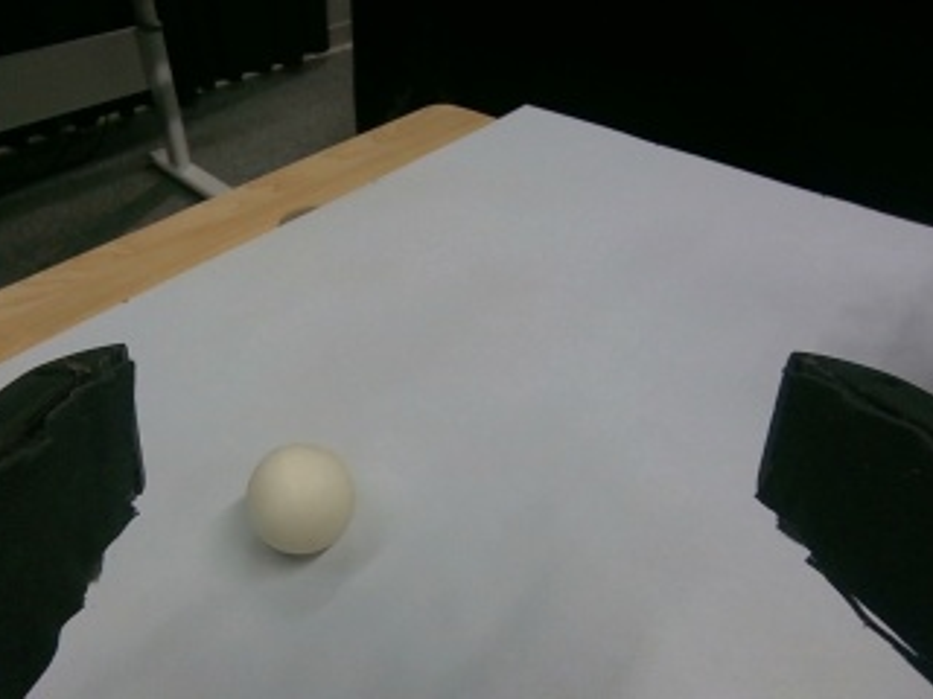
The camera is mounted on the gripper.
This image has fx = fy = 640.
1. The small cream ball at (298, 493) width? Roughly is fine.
0.04 metres
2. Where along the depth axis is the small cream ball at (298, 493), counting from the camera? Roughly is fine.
0.22 metres
